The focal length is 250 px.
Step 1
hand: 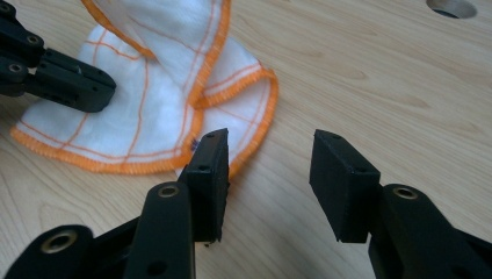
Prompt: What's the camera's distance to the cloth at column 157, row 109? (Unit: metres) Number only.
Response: 0.163

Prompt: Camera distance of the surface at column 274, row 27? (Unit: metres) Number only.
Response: 0.246

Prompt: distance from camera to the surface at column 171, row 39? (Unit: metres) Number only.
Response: 0.147

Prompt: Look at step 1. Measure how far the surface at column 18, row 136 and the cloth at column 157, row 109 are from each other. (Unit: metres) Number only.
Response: 0.095

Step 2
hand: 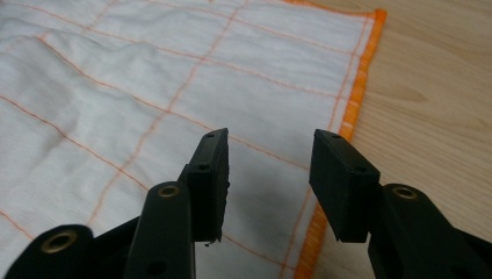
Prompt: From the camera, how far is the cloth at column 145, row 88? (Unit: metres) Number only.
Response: 0.155

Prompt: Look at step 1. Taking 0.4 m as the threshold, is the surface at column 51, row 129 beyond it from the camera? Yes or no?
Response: no

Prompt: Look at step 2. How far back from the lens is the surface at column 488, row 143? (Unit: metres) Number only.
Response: 0.134

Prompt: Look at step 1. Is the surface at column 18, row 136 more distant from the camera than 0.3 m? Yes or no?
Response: no

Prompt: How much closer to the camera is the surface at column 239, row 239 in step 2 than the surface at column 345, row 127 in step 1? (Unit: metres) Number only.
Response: 0.067

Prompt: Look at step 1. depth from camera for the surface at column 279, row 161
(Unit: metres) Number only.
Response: 0.163

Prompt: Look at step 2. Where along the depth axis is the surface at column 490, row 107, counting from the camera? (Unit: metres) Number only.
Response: 0.146

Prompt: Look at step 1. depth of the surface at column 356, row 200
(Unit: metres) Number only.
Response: 0.074

